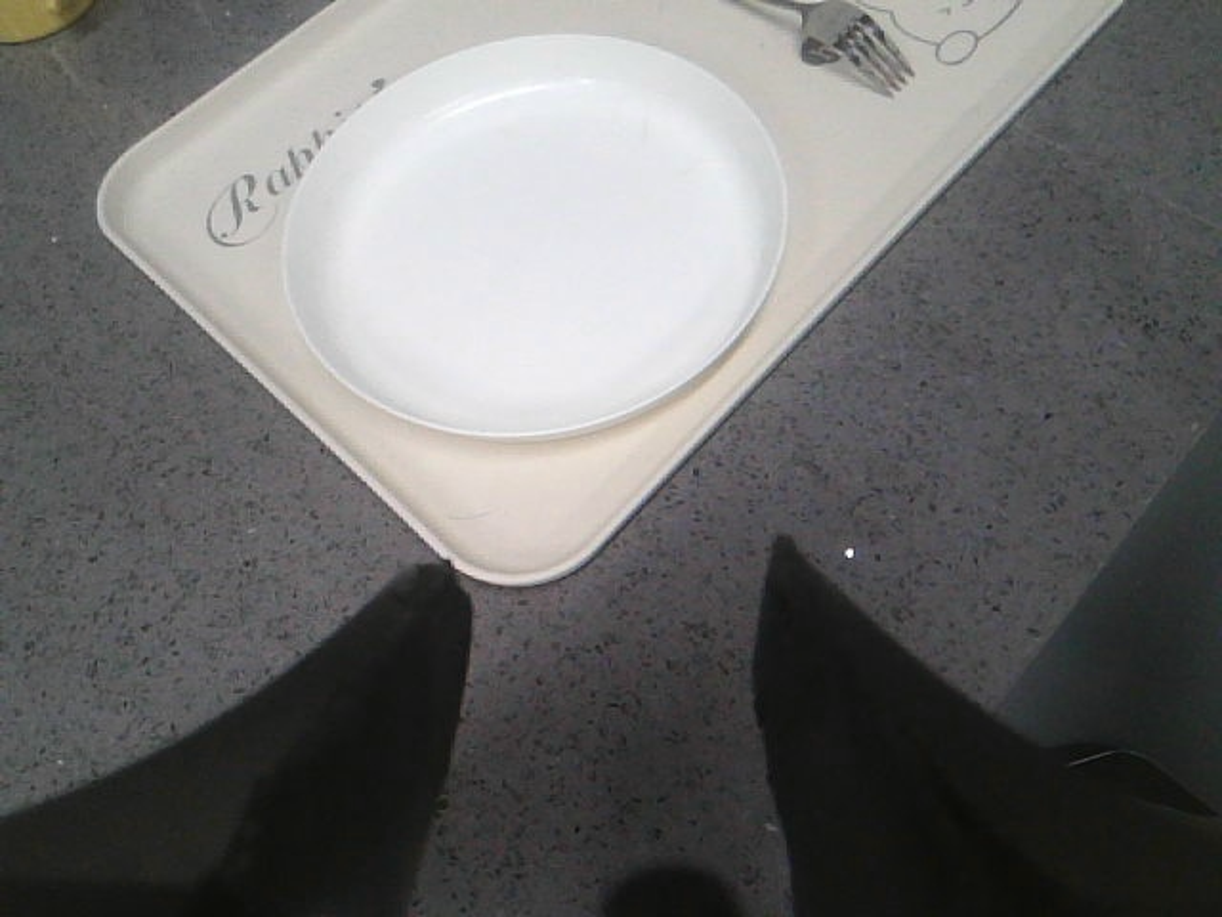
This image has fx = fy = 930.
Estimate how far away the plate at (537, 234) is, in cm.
34.4
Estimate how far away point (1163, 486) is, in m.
0.291
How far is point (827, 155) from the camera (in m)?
0.366
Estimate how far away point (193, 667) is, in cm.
29.3
